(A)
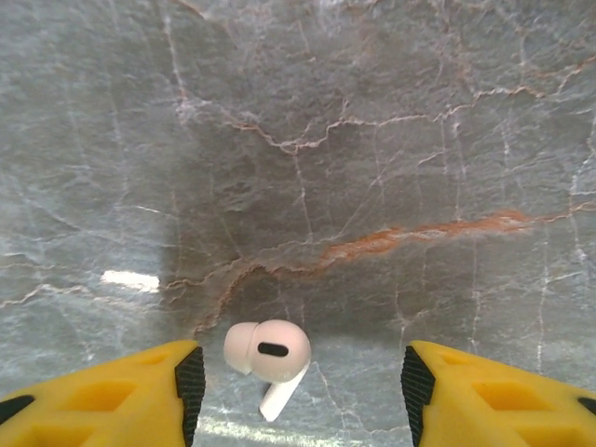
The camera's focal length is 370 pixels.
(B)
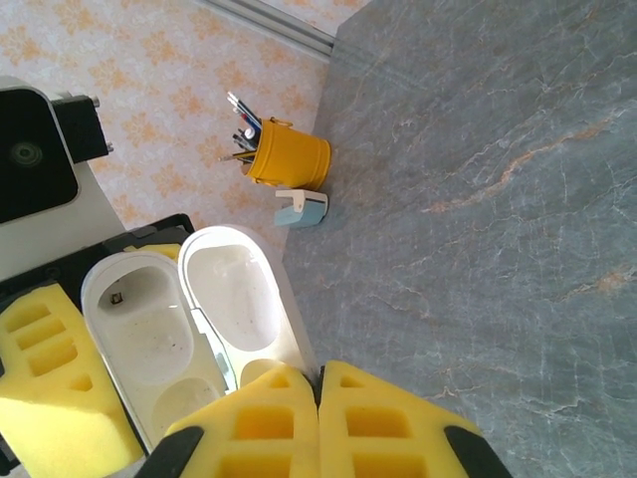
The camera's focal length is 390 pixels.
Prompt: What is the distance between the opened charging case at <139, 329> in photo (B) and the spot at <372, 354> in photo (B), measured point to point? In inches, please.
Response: About 13.6 in, straight-line.

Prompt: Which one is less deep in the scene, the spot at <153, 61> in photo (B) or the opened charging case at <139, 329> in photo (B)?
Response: The opened charging case at <139, 329> in photo (B) is the nearer one.

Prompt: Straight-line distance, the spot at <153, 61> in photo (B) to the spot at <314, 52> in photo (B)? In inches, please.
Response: Approximately 11.7 in.

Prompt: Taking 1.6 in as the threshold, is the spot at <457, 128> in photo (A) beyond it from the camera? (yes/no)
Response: Yes

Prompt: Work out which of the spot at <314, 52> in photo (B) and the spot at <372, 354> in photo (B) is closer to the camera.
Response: The nearer one is the spot at <372, 354> in photo (B).

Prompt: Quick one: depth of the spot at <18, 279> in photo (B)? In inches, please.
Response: About 5.4 in.

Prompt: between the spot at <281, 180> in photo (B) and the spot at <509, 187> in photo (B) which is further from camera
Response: The spot at <281, 180> in photo (B), I'd say.

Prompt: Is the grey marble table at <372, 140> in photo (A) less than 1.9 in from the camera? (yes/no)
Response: No

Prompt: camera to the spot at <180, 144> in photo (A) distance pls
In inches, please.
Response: Depth: 3.4 in.

